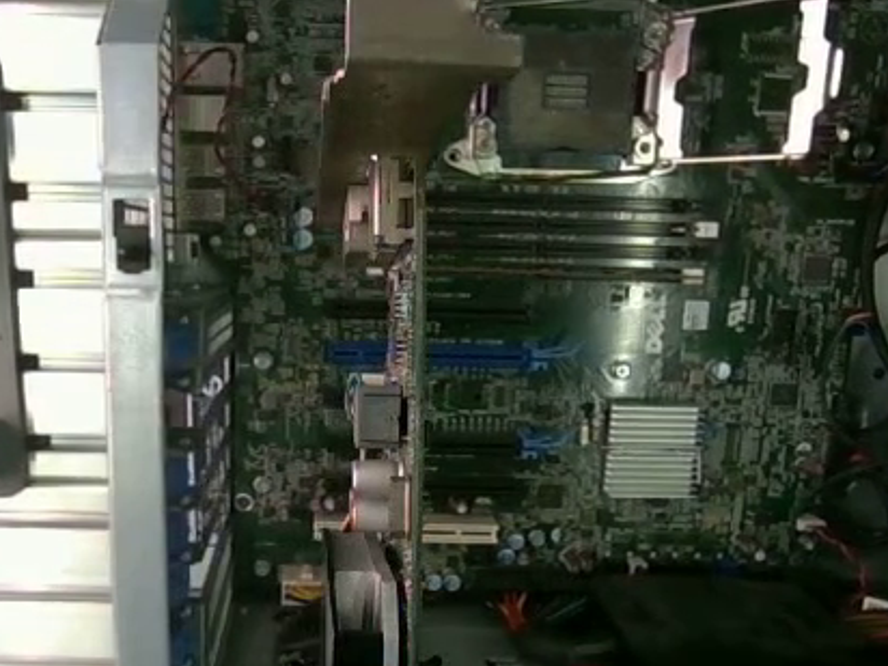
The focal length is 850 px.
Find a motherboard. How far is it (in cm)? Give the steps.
Pixel: (619, 287)
Opposite edges: (188, 255), (852, 255)
Apparent size = 852 - 188 = 664 px
Actual size ≈ 29.6 cm
Depth = focal length × actual size / apparent size = 850 × 29.6 / 664 = 37.9 cm
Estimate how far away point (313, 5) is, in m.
0.356
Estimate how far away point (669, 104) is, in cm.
35.4
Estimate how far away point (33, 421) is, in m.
0.413
